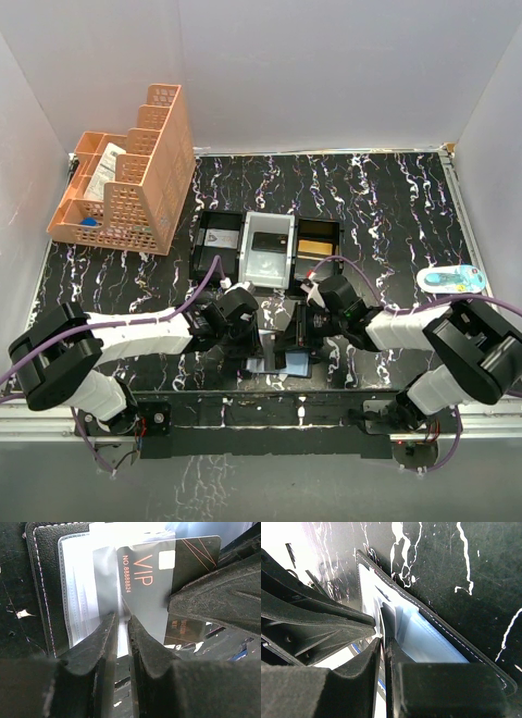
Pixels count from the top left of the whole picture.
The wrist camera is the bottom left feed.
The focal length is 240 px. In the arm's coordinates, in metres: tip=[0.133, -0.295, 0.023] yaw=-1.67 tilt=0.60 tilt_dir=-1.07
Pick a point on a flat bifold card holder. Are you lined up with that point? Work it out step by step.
Flat bifold card holder: at (42, 587)
Where the gripper would land if it went straight down: (121, 619)
Gap right in the image ≈ -0.042 m
Gap up in the image ≈ 0.030 m
Image right, in the arm's axes = (cos(yaw), sin(yaw)) = (cos(-1.67), sin(-1.67)) = (-0.099, -0.995)
Image up, in the arm's axes = (-sin(yaw), cos(yaw)) = (0.995, -0.099)
Move = gap right × image right + gap up × image up = -0.042 × (-0.099, -0.995) + 0.030 × (0.995, -0.099) = (0.034, 0.039) m
New position = tip + move = (0.133, -0.295) + (0.034, 0.039) = (0.167, -0.256) m
Length of the move = √(0.034² + 0.039²) = 0.052 m
Lined up (within 0.02 m)? 0.052 ≥ 0.02, so no
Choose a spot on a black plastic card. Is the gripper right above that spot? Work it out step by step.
Black plastic card: at (147, 571)
Where the gripper would land if it went straight down: (121, 619)
Gap right in the image ≈ 0.012 m
Gap up in the image ≈ 0.033 m
Image right, in the arm's axes = (cos(yaw), sin(yaw)) = (cos(-1.67), sin(-1.67)) = (-0.099, -0.995)
Image up, in the arm's axes = (-sin(yaw), cos(yaw)) = (0.995, -0.099)
Move = gap right × image right + gap up × image up = 0.012 × (-0.099, -0.995) + 0.033 × (0.995, -0.099) = (0.032, -0.015) m
New position = tip + move = (0.133, -0.295) + (0.032, -0.015) = (0.165, -0.310) m
Length of the move = √(0.032² + (-0.015)²) = 0.035 m
Lined up (within 0.02 m)? 0.035 ≥ 0.02, so no
